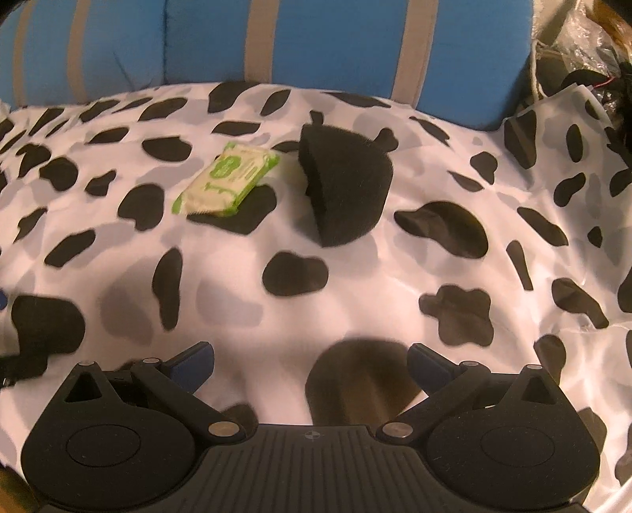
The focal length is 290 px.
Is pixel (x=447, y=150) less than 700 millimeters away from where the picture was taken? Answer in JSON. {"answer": true}
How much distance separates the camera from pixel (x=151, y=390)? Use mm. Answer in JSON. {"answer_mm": 66}
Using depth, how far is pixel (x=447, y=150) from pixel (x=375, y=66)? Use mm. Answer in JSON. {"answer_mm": 171}
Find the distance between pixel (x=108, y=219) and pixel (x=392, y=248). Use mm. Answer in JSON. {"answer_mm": 271}
